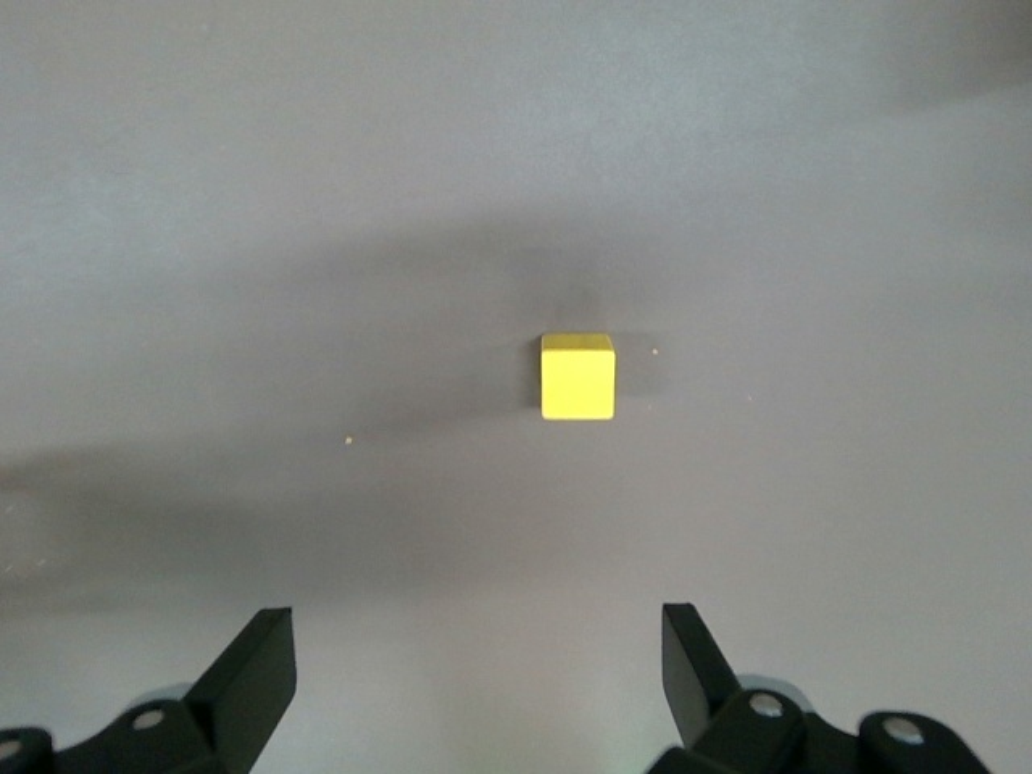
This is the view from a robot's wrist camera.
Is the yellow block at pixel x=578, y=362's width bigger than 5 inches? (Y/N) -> N
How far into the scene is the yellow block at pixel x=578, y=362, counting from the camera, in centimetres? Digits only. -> 41.8
